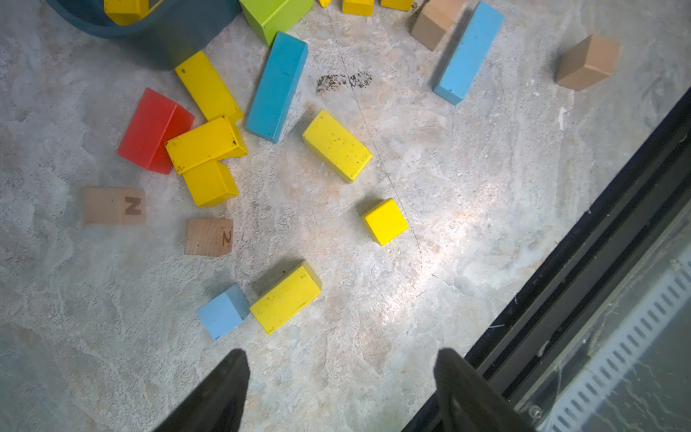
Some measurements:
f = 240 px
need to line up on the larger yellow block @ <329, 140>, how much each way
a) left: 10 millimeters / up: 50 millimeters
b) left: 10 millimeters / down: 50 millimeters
a
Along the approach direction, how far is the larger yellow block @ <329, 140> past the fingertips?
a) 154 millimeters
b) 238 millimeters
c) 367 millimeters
a
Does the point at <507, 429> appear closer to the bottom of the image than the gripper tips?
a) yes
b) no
a
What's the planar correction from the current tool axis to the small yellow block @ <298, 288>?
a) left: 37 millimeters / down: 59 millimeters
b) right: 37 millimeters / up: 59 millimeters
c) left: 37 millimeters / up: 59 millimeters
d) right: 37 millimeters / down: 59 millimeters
a
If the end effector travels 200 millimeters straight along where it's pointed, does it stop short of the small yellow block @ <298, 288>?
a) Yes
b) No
b
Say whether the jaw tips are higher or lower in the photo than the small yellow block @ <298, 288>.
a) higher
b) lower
b
